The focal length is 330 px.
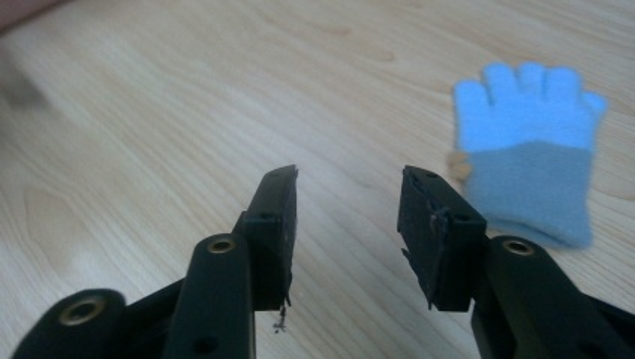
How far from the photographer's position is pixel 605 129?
20.0 cm

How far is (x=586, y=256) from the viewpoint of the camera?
0.535 ft

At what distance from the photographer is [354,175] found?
0.187 m

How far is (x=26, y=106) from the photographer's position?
8.40 inches

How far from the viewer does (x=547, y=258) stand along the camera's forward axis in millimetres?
65

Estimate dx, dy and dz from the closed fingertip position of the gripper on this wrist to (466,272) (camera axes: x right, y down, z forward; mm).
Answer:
(26, 15, -38)

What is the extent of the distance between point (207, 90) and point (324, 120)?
83mm

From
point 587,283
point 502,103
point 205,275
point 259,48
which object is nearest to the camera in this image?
point 205,275

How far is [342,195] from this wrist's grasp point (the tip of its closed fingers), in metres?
0.069

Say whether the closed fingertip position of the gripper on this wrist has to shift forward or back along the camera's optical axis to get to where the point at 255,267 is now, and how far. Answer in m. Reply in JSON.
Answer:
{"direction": "back", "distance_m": 0.036}

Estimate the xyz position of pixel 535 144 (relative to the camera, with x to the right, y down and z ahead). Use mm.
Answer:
(122, -19, 180)

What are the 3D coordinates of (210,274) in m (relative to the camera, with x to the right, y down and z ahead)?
(-0.020, 0.018, 0.062)

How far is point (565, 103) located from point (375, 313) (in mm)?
170

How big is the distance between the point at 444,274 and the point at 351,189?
0.109 metres

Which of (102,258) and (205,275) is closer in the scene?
(205,275)

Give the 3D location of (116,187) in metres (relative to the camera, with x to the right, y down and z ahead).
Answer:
(-0.115, 0.005, 0.185)

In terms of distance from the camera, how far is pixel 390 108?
8.26 inches

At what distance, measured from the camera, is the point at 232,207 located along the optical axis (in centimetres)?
17.9

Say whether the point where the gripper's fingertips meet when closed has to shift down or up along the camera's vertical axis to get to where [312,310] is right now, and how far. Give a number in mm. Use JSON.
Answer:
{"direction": "down", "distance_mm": 55}

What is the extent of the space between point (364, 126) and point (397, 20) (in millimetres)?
108

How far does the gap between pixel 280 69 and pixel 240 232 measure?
0.564 feet

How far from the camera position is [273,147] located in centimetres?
19.7

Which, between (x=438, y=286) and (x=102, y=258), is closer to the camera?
(x=438, y=286)

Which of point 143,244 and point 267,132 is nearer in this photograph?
point 143,244

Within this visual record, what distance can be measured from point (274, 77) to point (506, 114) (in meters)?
0.150

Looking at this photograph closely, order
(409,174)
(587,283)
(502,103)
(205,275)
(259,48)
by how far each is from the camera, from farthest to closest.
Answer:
(259,48) > (502,103) > (587,283) > (409,174) > (205,275)

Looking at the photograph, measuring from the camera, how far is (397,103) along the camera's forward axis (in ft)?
0.694
